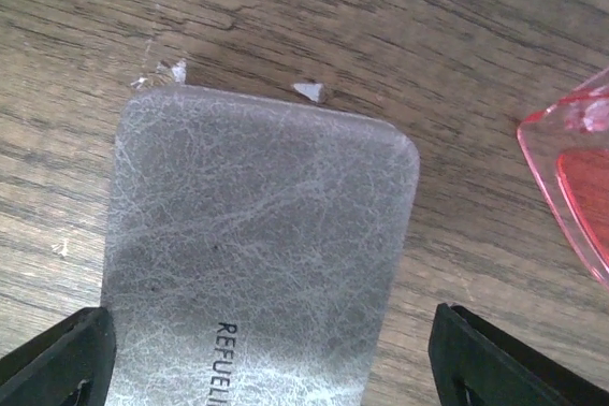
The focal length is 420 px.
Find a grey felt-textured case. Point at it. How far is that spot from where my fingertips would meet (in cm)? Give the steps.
Where the fingertips would meet: at (271, 331), depth ~ 9.5 cm
Grey felt-textured case: at (260, 209), depth ~ 8.9 cm
Ahead = object depth - fingertip depth = 8.9 - 9.5 = -0.6 cm
Right of the fingertips ~ -0.2 cm
Down from the fingertips ~ -2.8 cm
Total distance = sqrt(ahead**2 + right**2 + down**2) = sqrt((-0.6)**2 + (-0.2)**2 + (-2.8)**2) = 2.9 cm
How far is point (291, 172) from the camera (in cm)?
8.7
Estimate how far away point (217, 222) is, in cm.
9.0
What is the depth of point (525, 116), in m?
0.120
